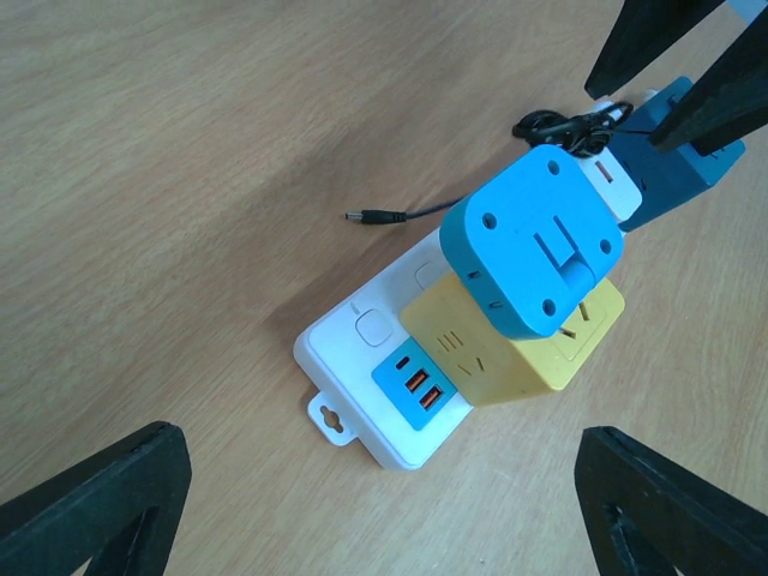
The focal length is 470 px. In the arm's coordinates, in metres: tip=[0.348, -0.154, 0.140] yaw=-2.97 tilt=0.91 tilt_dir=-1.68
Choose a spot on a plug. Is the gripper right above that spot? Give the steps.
Plug: at (495, 369)
Going straight down, the gripper lands at: (282, 469)
Error right in the image ≈ 0.070 m
Error up in the image ≈ 0.038 m
Image right, in the arm's axes = (cos(yaw), sin(yaw)) = (cos(-2.97), sin(-2.97)) = (-0.985, -0.171)
Image up, in the arm's axes = (-sin(yaw), cos(yaw)) = (0.171, -0.985)
Move = error right × image right + error up × image up = 0.070 × (-0.985, -0.171) + 0.038 × (0.171, -0.985) = (-0.062, -0.049) m
Goal = tip + move = (0.348, -0.154) + (-0.062, -0.049) = (0.286, -0.203) m
Distance to move = √((-0.062)² + (-0.049)²) = 0.079 m
Lined up (within 0.02 m)? 0.079 ≥ 0.02, so no
